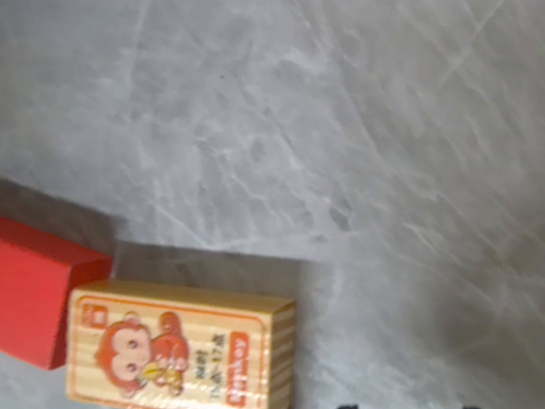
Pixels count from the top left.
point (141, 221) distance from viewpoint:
16 cm
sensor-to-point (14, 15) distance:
17 cm
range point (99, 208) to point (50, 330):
3 cm
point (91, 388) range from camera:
15 cm
